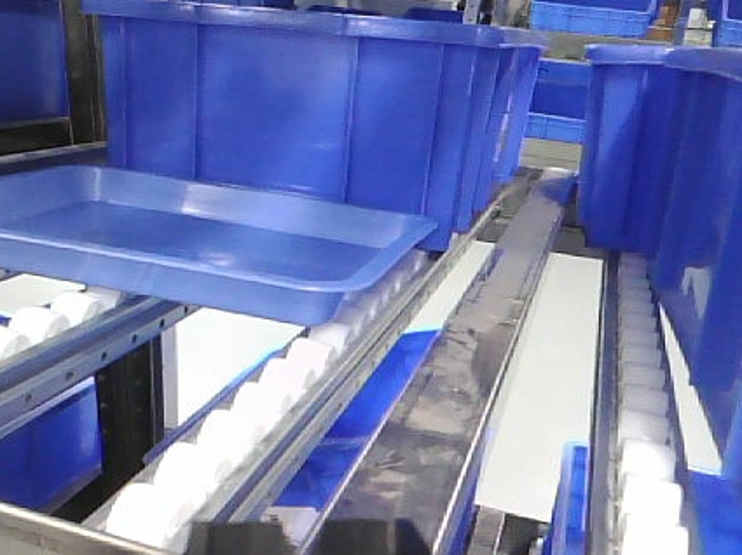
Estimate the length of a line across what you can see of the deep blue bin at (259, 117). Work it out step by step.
True size ≈ 31.5 cm
Edge pixels: (108, 102), (471, 138)
Size in the image = sqrt((471 - 108)^2 + (138 - 102)^2) = 365 px
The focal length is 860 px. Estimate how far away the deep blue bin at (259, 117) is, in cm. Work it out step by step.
Depth = focal length * true size / size in the image = 860 * 31.5 / 365 = 74.2 cm
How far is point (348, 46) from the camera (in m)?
0.671
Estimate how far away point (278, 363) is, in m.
0.433
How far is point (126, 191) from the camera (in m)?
0.742
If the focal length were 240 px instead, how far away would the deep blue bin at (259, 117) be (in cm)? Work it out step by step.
Depth = focal length * true size / size in the image = 240 * 31.5 / 365 = 20.7 cm
